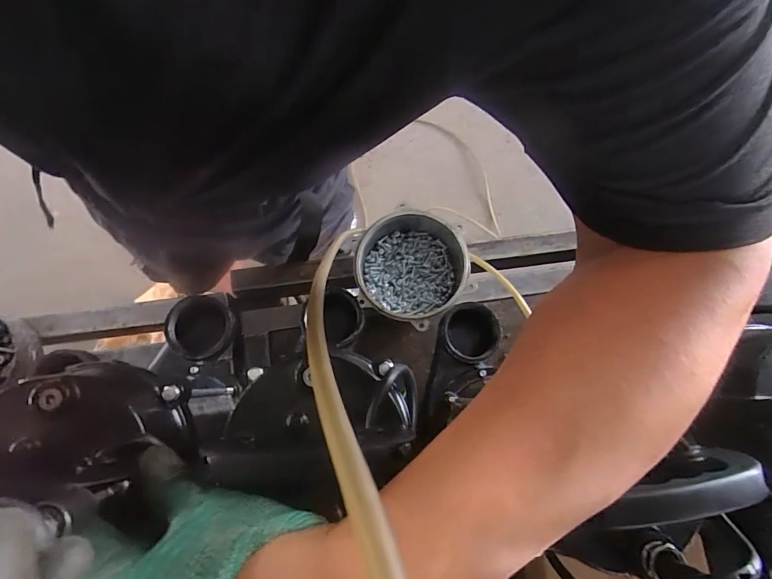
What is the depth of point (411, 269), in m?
0.541
